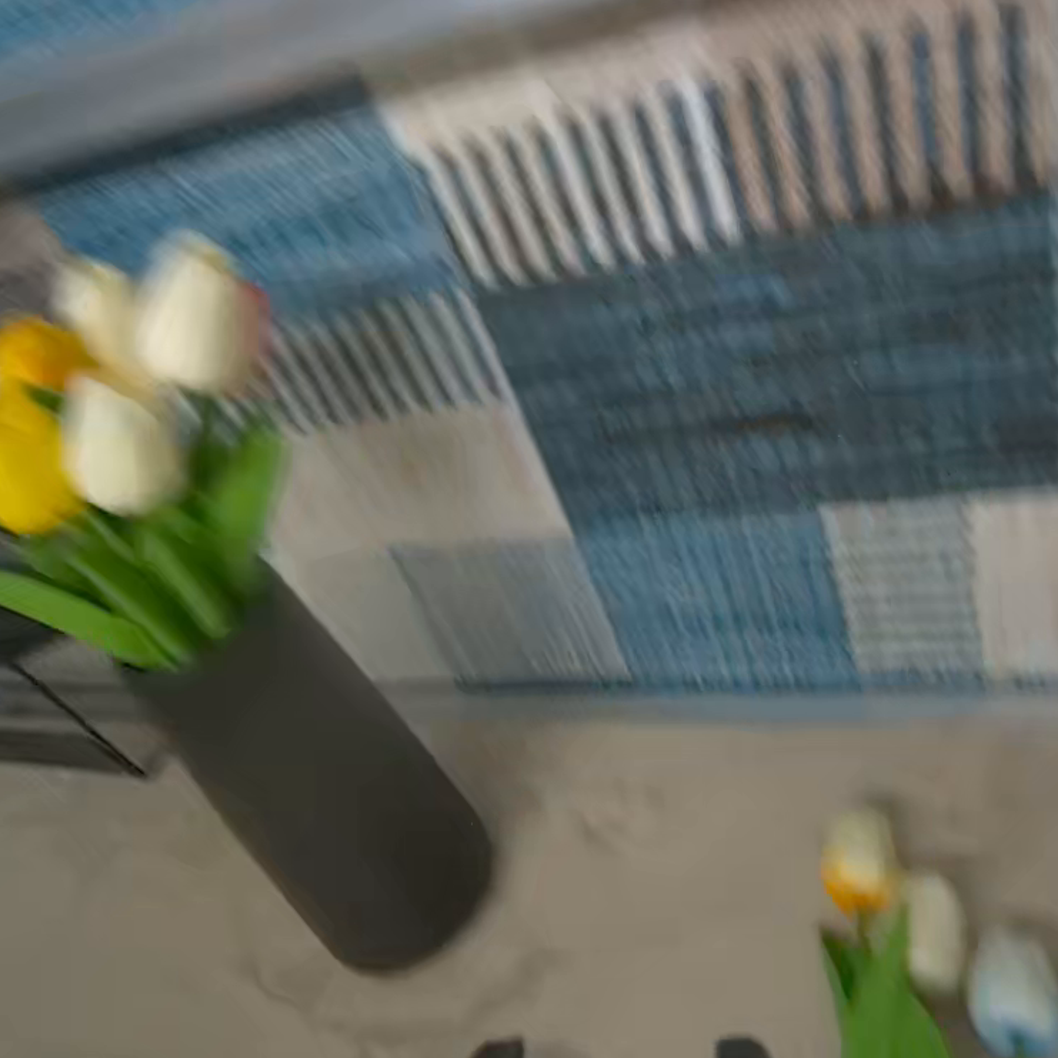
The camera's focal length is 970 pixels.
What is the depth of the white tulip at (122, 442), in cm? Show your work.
Actual span ≈ 3.8 cm
Edge pixels: (122, 390), (122, 514)
Apparent span = 514 − 390 = 124 px
Depth = focal length × actual span ÷ apparent span = 970 × 3.8 ÷ 124 = 29.7 cm
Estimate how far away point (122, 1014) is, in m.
0.550
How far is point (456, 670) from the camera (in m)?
0.659
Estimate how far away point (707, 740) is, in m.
0.548
